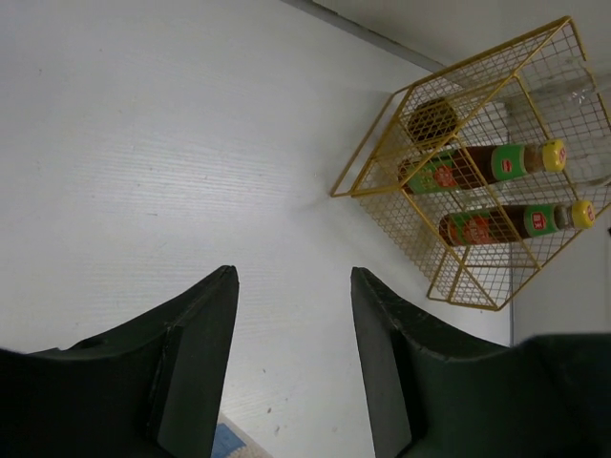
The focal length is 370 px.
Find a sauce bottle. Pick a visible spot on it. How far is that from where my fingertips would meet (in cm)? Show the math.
Where the fingertips would meet: at (293, 275), depth ≈ 14.9 cm
Sauce bottle: at (449, 171), depth ≈ 44.4 cm
Ahead = object depth - fingertip depth = 44.4 - 14.9 = 29.5 cm
Right of the fingertips ≈ 17.4 cm
Down from the fingertips ≈ -9.1 cm
Distance = √(ahead² + right² + down²) = √(29.5² + 17.4² + (-9.1)²) = 35.4 cm
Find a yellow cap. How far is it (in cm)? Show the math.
Location: (582, 210)
Edge pixels: (583, 200), (583, 228)
Size in the image = 228 - 200 = 28 px
Physical size ≈ 3.1 cm
Distance = focal length · physical size / size in the image = 370 · 3.1 / 28 = 41.0 cm
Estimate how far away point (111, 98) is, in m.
0.336
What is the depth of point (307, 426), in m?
0.455
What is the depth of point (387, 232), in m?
0.547
